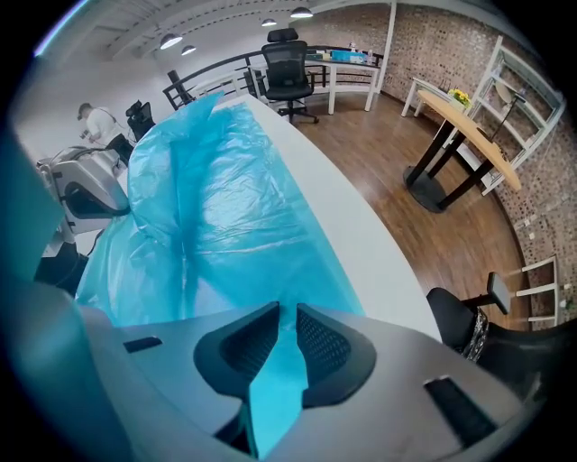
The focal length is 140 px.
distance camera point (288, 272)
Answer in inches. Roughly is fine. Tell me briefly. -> In this image, the depth of point (288, 272) is roughly 5 inches.
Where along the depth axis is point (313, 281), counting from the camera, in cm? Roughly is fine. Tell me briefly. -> Point (313, 281) lies at roughly 11 centimeters from the camera.
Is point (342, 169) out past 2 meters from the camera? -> No
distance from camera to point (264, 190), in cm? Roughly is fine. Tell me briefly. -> The range from the camera to point (264, 190) is 15 centimeters.
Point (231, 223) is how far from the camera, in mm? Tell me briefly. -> Measured from the camera, point (231, 223) is 142 millimeters away.
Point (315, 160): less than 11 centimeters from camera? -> No
